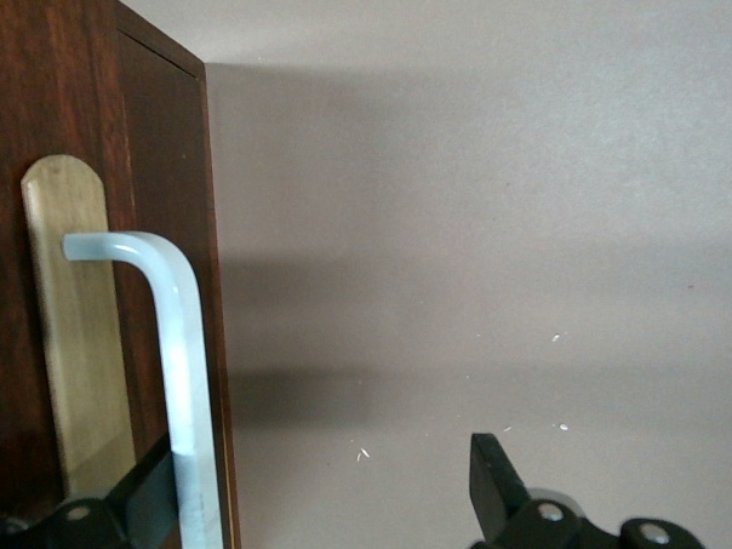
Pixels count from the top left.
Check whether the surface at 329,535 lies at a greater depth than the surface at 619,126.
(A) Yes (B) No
A
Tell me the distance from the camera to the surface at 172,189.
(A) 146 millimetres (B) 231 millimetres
B
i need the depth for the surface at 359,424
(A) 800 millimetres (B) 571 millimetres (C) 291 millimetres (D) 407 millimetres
C
